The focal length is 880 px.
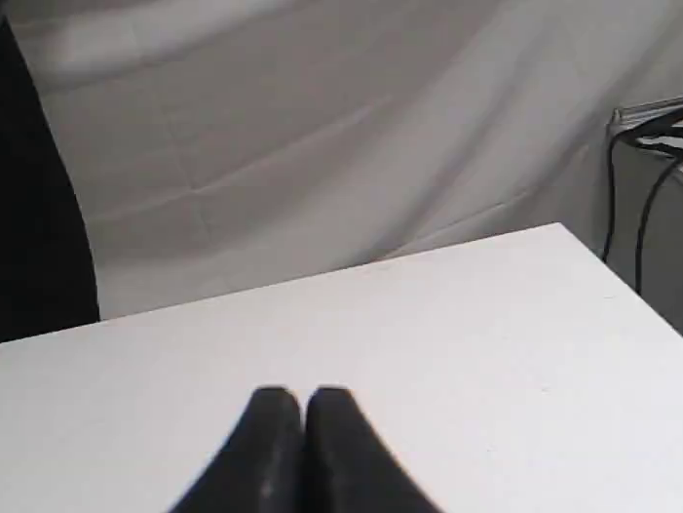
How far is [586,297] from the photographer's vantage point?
621 millimetres

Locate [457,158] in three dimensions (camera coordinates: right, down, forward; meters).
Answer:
(0.175, -0.148, 1.347)

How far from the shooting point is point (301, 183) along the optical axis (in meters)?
1.286

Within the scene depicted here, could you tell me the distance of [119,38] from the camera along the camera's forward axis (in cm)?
108.3

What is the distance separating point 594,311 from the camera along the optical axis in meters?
0.600

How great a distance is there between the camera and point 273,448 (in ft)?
0.315

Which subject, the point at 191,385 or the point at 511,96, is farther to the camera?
the point at 511,96

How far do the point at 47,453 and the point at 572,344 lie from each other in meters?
0.337

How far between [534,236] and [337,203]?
2.039 ft

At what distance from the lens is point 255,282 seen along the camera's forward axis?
1.344 meters

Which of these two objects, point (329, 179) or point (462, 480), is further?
point (329, 179)

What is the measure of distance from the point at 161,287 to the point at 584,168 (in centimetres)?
68.5

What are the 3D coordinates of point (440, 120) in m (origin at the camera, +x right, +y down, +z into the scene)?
(0.146, -0.200, 1.309)

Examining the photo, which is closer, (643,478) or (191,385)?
(643,478)

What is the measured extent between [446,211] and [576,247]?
0.692 m

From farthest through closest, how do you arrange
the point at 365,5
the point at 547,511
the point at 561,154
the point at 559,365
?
the point at 561,154
the point at 365,5
the point at 559,365
the point at 547,511

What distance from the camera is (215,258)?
1.304 m

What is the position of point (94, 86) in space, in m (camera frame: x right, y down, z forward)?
(-0.314, -0.216, 1.108)

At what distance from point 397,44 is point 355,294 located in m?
0.634

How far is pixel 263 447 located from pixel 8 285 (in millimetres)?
690

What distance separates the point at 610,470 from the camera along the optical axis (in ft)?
1.505

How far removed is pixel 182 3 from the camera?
108.1 centimetres

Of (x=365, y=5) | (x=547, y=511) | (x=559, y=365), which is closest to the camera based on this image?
(x=547, y=511)
